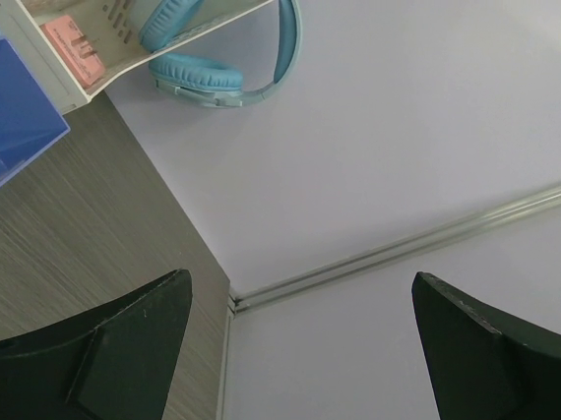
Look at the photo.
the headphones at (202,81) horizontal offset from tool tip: 12.6 cm to the left
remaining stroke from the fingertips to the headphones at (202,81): 35.8 cm
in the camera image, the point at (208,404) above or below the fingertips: below
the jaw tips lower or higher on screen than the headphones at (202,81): lower
